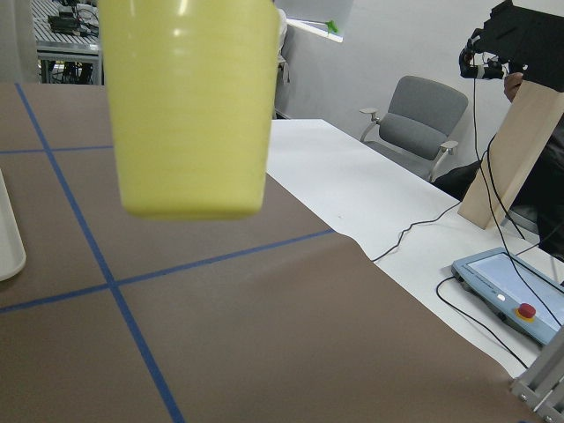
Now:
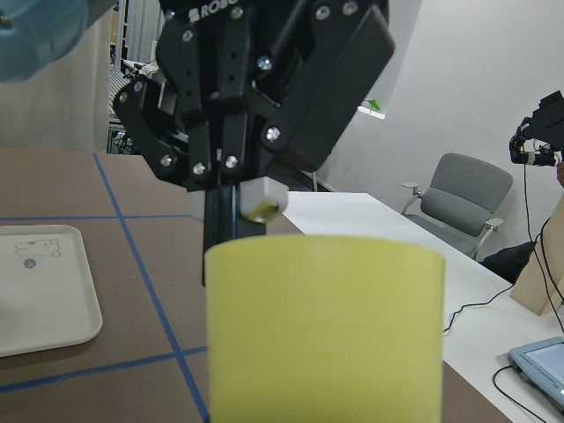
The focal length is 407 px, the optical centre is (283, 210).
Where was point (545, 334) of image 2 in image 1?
[487, 246]
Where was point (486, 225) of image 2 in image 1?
[441, 147]
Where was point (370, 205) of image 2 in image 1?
[325, 131]
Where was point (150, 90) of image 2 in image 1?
moved
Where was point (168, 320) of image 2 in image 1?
[101, 252]
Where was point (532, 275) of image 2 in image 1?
[478, 191]
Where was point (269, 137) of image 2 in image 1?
out of view
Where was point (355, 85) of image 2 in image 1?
moved
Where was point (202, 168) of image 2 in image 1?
out of view
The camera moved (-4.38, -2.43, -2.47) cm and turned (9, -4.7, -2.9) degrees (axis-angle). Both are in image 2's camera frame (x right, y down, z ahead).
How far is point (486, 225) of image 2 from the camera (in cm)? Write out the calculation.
Same point in image 1: (441, 147)
Lens distortion: small
With the camera's turn undone = (441, 147) rotated by (-9, 4.7, 2.9) degrees = (480, 219)
Disparity in x = 480 - 486 = -6 px, too small to triangulate
Estimated depth ≈ 234.0 cm
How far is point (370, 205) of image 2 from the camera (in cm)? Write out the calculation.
Same point in image 1: (325, 131)
Lens distortion: small
With the camera's turn undone = (325, 131) rotated by (-9, 4.7, 2.9) degrees = (360, 198)
Disparity in x = 360 - 370 = -10 px
Pixels from centre = 360 - 283 = 77 px
Depth = (focal length · move right - pixels from centre · move ahead) / disparity = (407 · (-4.38) - 77 · (-2.47)) / (-10) = (-1782.66 - (-190.19)) / (-10) = -1592.47 / (-10) = 159.2 cm
